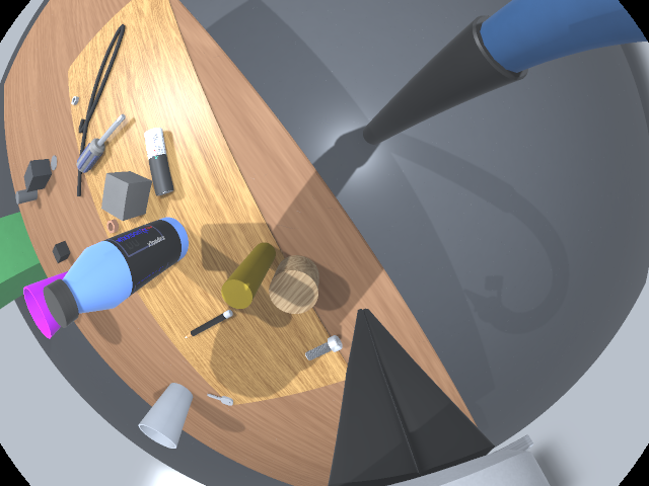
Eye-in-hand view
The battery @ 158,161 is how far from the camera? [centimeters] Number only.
18.7
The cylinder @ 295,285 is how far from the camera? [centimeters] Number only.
20.2
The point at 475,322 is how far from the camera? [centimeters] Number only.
115.3
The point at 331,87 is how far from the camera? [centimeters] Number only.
82.2
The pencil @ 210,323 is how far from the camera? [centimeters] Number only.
25.1
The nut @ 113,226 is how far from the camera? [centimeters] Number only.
21.4
